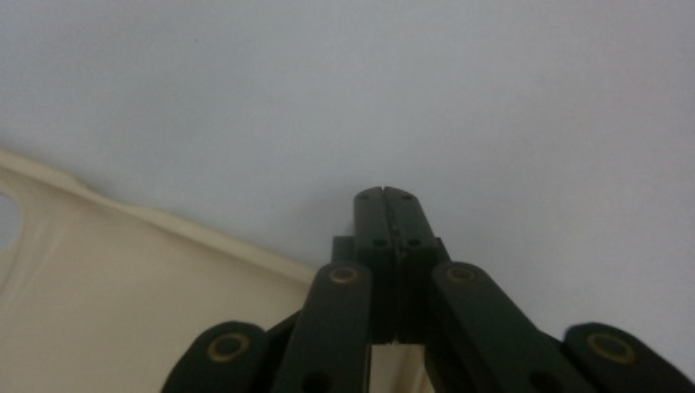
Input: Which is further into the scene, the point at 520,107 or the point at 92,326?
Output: point at 520,107
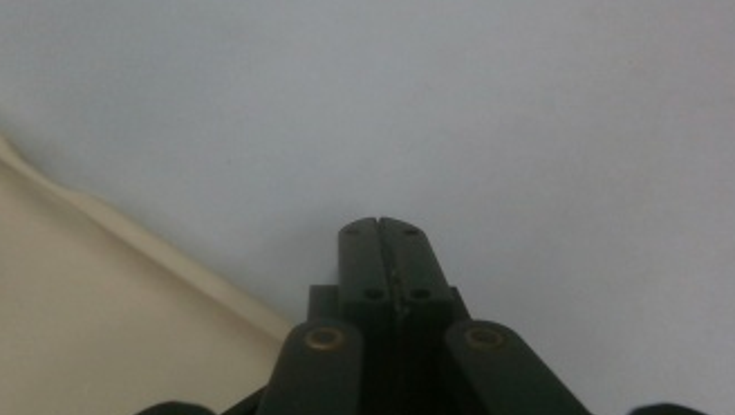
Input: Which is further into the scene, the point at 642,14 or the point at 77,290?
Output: point at 642,14
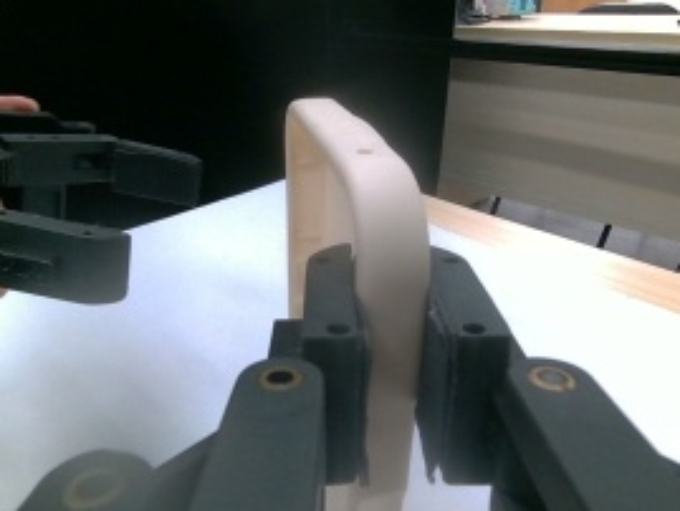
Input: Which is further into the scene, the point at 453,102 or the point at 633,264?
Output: point at 453,102
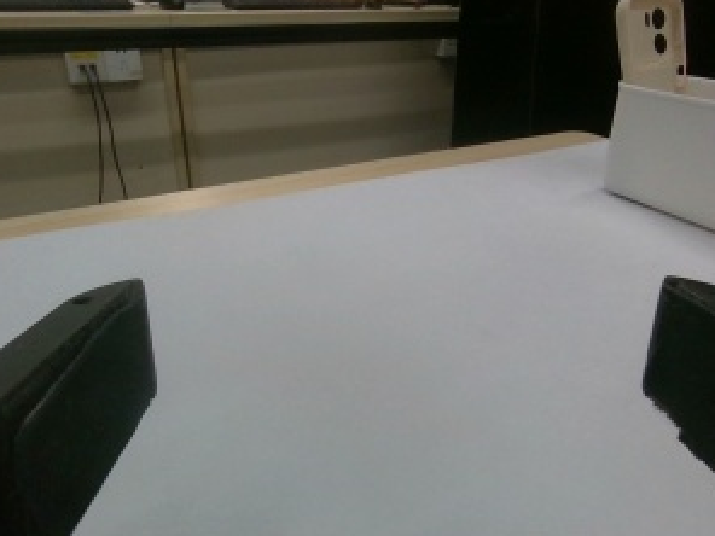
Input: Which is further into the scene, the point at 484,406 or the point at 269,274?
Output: point at 269,274
